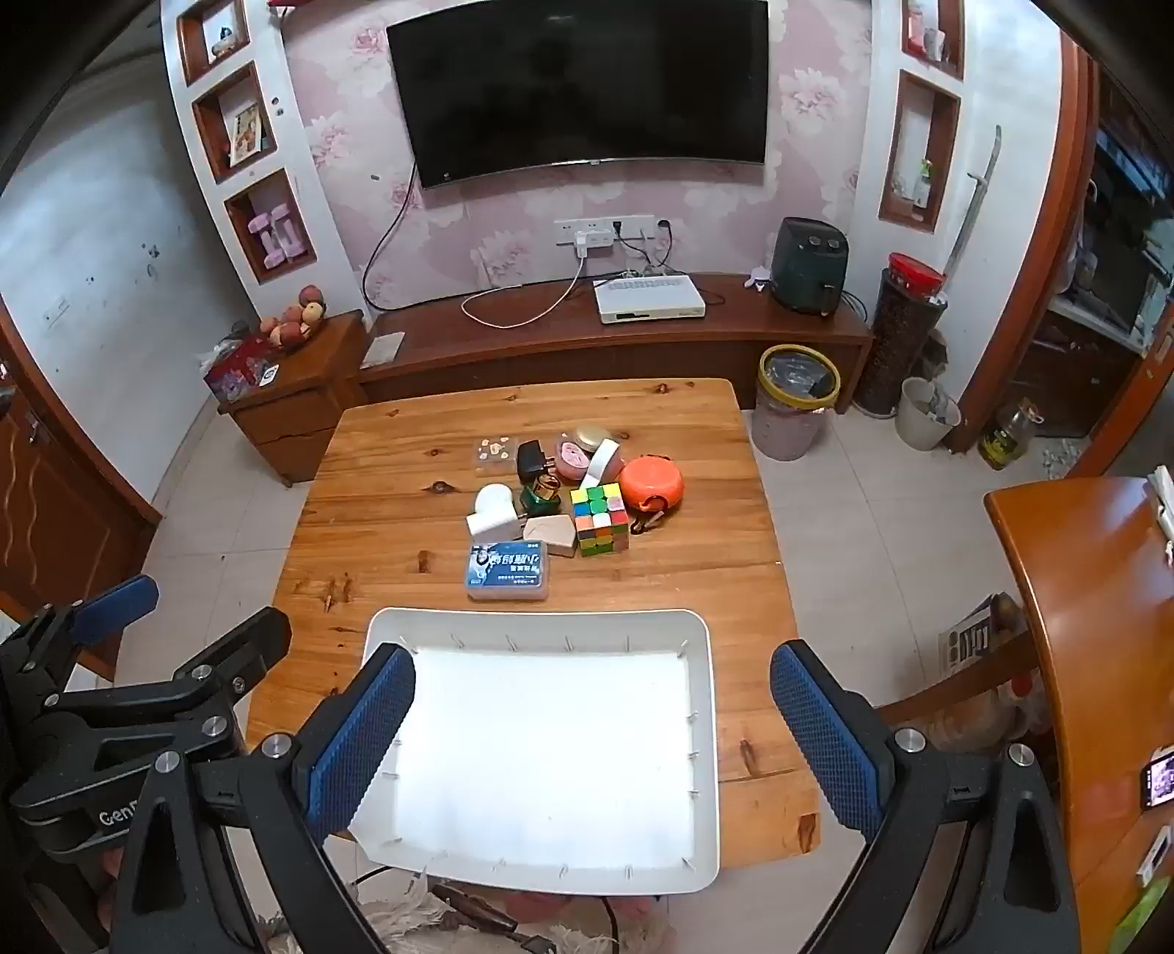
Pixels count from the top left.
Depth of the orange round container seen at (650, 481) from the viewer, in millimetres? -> The orange round container seen at (650, 481) sits about 504 mm away.
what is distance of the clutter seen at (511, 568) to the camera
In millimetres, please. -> Around 468 mm.
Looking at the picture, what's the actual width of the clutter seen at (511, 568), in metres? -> Looks like 0.061 m.
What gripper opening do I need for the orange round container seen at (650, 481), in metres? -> Somewhere near 0.073 m.
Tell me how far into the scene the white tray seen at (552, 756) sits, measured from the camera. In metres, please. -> About 0.387 m.
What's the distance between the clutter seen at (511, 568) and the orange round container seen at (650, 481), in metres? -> Looks like 0.179 m.
